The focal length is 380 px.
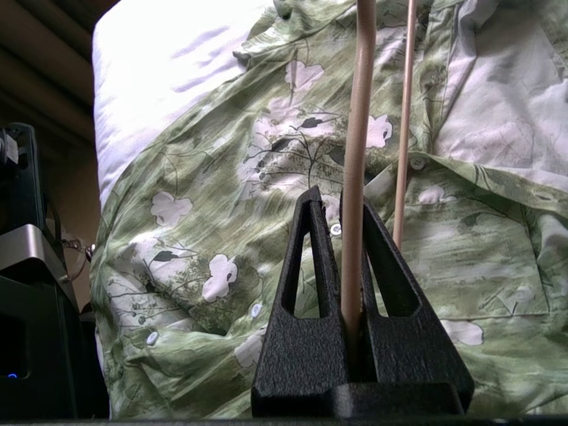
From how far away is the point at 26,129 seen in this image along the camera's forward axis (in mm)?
627

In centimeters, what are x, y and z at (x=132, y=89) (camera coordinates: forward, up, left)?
(57.1, 18.3, 22.3)

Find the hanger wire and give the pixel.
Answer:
(358,106)

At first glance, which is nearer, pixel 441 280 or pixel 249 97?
pixel 441 280

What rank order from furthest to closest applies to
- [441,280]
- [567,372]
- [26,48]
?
[26,48], [441,280], [567,372]

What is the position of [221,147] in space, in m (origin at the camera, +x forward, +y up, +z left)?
(0.442, 0.076, 0.071)

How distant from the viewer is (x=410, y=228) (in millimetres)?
322

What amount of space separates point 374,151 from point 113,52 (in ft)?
1.634

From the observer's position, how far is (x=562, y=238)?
0.809ft

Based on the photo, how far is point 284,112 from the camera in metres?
0.433

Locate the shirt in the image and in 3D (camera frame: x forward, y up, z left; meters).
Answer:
(486, 236), at (0.299, -0.019, -0.164)

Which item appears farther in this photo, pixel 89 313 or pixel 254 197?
pixel 89 313

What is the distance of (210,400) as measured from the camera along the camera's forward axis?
1.013 feet

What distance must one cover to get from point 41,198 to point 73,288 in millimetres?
136

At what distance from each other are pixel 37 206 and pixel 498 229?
567 millimetres

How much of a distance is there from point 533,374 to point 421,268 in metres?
0.106

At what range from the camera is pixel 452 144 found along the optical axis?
1.120 ft

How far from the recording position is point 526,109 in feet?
1.069

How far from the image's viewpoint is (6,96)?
1.291m
